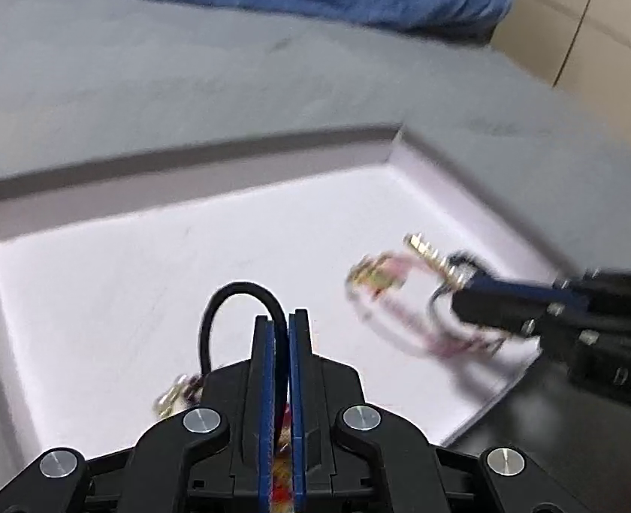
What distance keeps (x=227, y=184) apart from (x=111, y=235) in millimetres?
78

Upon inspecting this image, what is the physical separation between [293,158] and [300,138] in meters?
0.01

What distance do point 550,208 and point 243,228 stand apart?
0.31 m

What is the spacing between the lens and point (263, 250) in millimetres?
248

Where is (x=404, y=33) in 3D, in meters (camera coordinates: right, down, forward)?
(0.193, -0.460, 0.874)

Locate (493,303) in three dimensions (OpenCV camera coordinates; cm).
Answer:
(7.8, 2.1, 19.2)

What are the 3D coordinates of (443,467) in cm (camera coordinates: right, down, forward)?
(2.3, 3.8, 7.5)

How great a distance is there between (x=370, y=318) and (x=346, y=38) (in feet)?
1.98

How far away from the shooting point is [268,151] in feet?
0.91

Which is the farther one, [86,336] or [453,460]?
[86,336]

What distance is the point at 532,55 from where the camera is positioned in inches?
57.58

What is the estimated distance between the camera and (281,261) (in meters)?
0.25

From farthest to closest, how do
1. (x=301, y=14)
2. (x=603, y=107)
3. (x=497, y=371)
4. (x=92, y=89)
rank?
(x=603, y=107)
(x=301, y=14)
(x=92, y=89)
(x=497, y=371)

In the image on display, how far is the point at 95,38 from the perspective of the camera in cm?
44.0

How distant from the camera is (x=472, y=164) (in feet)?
1.41

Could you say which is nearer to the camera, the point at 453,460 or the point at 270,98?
the point at 453,460

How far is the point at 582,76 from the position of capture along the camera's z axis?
50.81 inches

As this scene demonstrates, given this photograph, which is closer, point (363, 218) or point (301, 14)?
point (363, 218)

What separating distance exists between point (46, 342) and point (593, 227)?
1.507 feet

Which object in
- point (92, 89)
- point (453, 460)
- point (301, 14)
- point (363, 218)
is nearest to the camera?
point (453, 460)

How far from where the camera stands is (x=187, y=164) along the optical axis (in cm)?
24.5

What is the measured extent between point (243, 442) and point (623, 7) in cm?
163.1

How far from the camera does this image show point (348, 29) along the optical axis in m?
0.77
